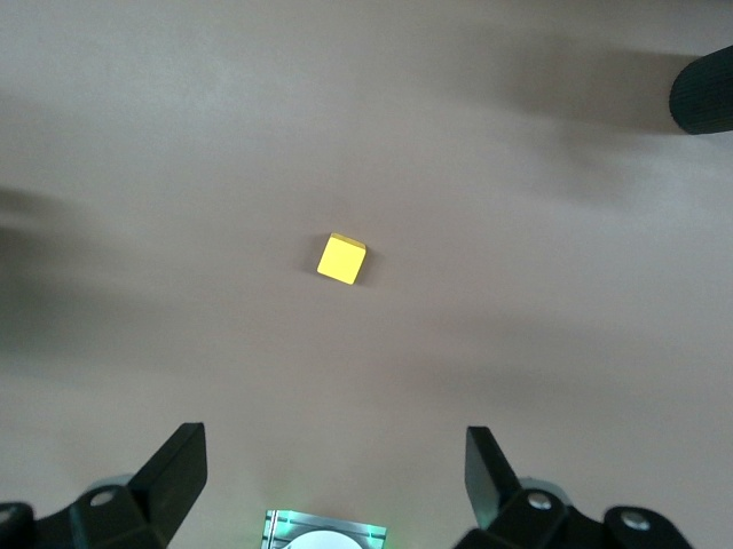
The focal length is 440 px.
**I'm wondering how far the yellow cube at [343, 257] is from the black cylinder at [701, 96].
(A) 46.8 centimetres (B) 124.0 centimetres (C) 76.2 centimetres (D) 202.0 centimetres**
(A)

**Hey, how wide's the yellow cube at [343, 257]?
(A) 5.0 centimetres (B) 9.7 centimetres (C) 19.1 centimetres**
(A)

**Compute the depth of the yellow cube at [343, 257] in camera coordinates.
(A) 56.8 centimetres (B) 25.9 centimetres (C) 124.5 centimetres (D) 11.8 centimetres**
(A)

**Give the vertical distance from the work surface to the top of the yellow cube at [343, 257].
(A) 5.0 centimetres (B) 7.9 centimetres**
(A)

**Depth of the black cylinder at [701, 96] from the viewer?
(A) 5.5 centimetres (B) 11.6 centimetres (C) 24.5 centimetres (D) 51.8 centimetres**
(D)

